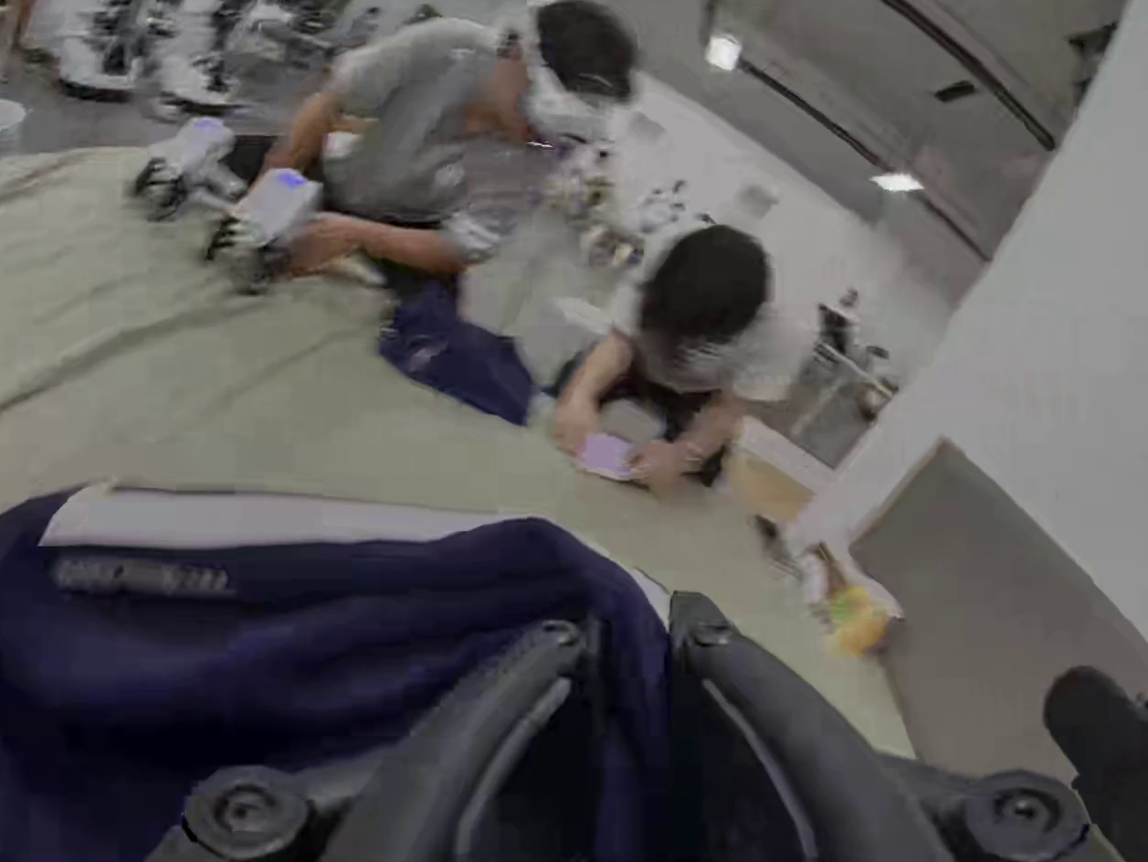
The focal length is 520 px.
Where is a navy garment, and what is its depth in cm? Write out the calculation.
Pixel: (446, 353)
Edges: (394, 307), (528, 411)
Size in pixels = √((528 − 394)² + (411 − 307)²) = 170 px
True size ≈ 27.6 cm
Distance from the camera = focal length × true size ÷ size in pixels = 520 × 27.6 ÷ 170 = 84.4 cm
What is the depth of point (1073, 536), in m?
0.662
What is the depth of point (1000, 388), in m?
1.062
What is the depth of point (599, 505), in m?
0.782
